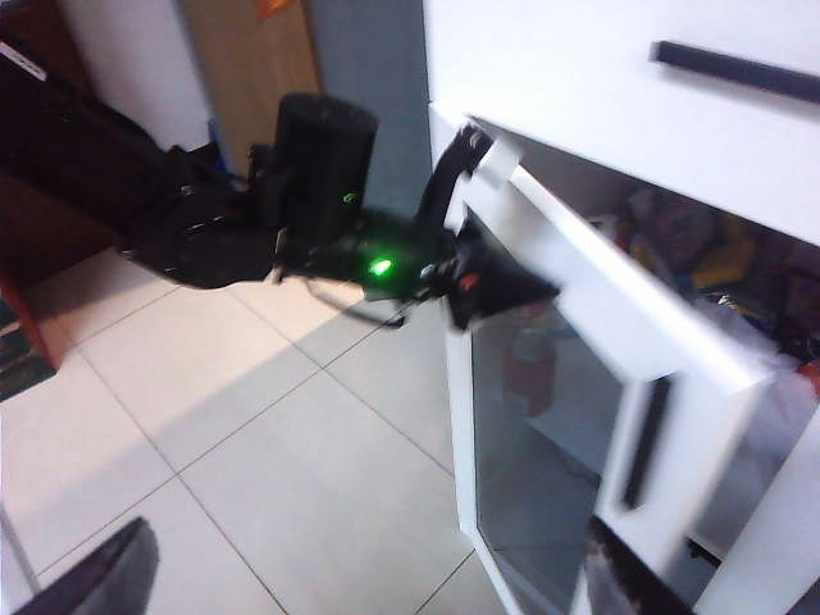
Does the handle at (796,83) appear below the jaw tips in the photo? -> no
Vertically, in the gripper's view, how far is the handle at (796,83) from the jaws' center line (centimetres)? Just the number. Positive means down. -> -1.9
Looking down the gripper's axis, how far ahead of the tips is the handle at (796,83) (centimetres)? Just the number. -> 27.3
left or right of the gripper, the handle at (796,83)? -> right
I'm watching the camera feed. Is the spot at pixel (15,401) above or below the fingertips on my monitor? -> above
